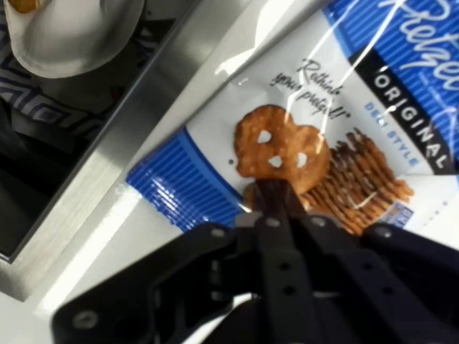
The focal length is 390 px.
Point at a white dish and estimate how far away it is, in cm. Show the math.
Position in the image: (69, 36)
Endpoints: (7, 24), (136, 24)
Apparent size = 136 - 7 = 129 px
Actual size ≈ 10.0 cm
Distance = focal length · actual size / apparent size = 390 · 10.0 / 129 = 30.2 cm
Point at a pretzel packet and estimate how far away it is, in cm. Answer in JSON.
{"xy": [381, 107], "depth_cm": 15.9}
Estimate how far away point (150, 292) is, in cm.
9.3
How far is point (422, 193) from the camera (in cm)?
16.7
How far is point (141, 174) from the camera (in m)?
0.18
